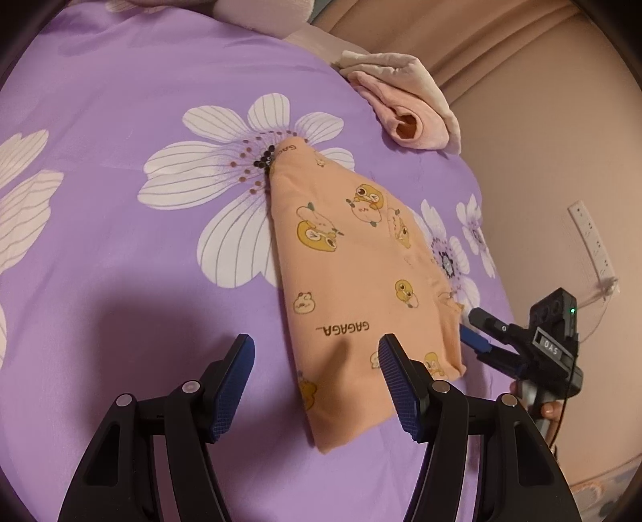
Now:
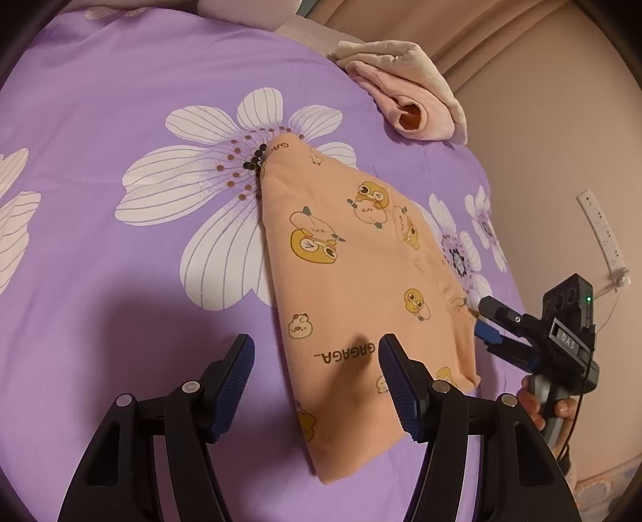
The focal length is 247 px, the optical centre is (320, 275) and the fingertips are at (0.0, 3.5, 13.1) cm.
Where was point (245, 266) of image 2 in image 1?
[255, 251]
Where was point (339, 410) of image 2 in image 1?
[337, 382]
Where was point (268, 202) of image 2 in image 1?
[277, 196]
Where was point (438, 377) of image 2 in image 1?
[428, 365]
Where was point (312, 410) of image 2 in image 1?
[313, 379]
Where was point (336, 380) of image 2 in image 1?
[335, 352]
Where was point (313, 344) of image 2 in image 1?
[315, 318]
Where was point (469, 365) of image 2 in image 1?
[455, 354]
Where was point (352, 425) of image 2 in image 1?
[349, 397]
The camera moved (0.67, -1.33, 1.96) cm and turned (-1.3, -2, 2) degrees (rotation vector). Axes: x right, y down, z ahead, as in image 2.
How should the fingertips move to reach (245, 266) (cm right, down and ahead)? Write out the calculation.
Same point in image 1: (255, 251)
Lens distortion: small
Without the rotation = (255, 251) rotated by (1.3, 2, -2) degrees = (263, 248)
Disparity in x = 263 − 245 = 18 px
Pixels from centre = 263 − 320 = -57 px
Depth = (focal length × move right − pixels from centre × move ahead) / disparity = (247 × 0.67 − (-57) × 1.96) / 18 = (165.49 − (-111.72)) / 18 = 277.21 / 18 = 15.4 cm
Right of the camera = (x − centre x) × depth / focal length = (245 − 320) × 15.4 / 247 = -4.7 cm
Down from the camera = (y − centre y) × depth / focal length = (266 − 275) × 15.4 / 247 = -0.6 cm
From the fingertips = (right, down, depth) − fingertips = (-4.7, -0.6, 15.4) − (0.0, 3.5, 13.1) = (-4.7, -4.1, 2.3) cm
Between the fingers? no
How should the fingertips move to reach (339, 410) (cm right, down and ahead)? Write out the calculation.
Same point in image 1: (337, 382)
Lens distortion: too large to triangulate
Depth by eye ≈ 11.6 cm
Right of the camera ≈ 1.0 cm
Down from the camera ≈ 7.1 cm
From the fingertips = (right, down, depth) − fingertips = (1.0, 7.1, 11.6) − (0.0, 3.5, 13.1) = (1.0, 3.6, -1.5) cm
Between the fingers? no
